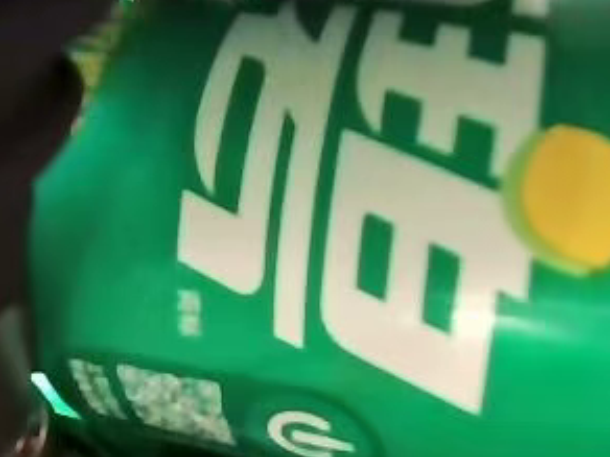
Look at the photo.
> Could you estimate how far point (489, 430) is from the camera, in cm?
Roughly 9.1 cm.
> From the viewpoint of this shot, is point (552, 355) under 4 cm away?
No.
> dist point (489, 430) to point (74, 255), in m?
Roughly 0.062 m.
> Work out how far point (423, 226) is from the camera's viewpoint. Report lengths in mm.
Roughly 90 mm.
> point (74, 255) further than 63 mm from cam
Yes.
